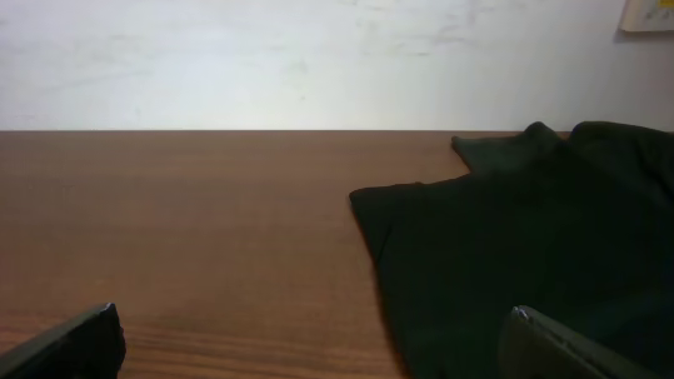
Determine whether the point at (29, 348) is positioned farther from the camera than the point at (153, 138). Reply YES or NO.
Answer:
NO
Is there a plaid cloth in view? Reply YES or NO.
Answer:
NO
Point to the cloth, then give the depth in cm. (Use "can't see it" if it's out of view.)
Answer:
(447, 275), 35cm
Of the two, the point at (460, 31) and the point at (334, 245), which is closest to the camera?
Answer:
The point at (334, 245)
